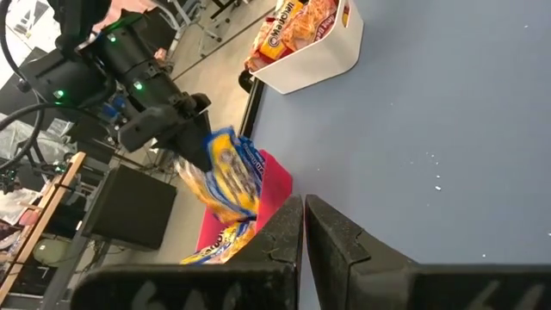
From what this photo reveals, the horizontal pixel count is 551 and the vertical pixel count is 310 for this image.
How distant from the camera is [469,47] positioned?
0.329 m

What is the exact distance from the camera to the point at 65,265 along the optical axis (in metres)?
2.533

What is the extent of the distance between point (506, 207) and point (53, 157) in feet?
11.676

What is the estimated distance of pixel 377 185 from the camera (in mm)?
331

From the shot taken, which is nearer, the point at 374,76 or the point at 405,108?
the point at 405,108

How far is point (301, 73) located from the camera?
48.6 centimetres

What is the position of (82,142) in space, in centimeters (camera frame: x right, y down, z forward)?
(-221.9, -17.0, 313.3)

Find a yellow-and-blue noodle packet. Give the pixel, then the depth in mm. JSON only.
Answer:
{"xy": [230, 172], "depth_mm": 374}

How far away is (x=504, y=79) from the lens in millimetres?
285

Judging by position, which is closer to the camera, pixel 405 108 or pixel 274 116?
pixel 405 108

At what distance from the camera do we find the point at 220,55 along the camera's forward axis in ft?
11.882

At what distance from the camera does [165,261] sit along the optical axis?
2.230 m

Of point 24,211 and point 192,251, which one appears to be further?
point 24,211

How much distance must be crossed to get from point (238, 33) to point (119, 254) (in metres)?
2.926

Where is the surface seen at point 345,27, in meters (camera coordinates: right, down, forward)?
(0.102, -0.194, 0.416)

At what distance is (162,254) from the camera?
2.324m

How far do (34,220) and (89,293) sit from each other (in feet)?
10.078

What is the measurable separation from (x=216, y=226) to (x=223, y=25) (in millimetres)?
4293
